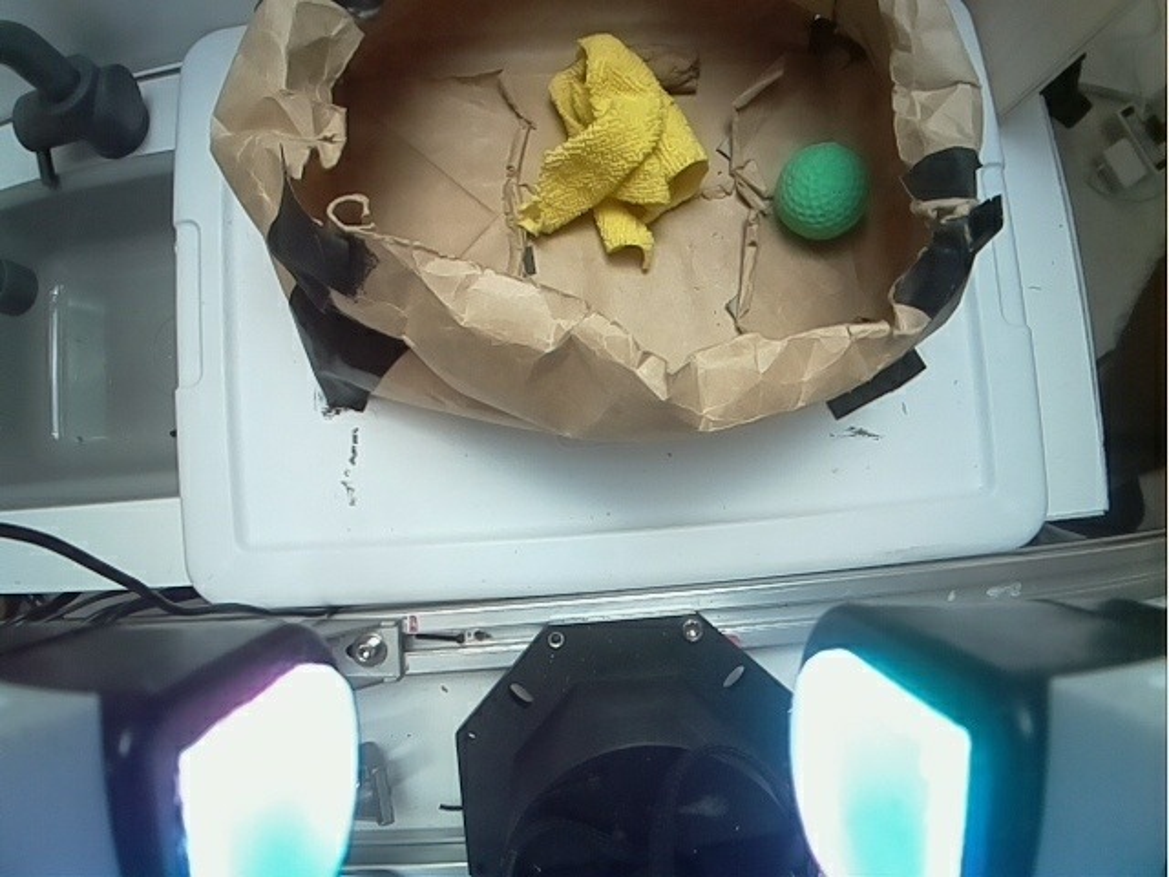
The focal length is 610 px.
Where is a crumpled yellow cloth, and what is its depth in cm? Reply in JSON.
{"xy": [612, 148], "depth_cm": 24.7}
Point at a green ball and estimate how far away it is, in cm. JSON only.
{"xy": [822, 189], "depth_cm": 25.5}
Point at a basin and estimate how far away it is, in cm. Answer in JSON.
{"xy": [88, 348], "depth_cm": 31.9}
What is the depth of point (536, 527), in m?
0.287
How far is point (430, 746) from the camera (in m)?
0.283
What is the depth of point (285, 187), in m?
0.186
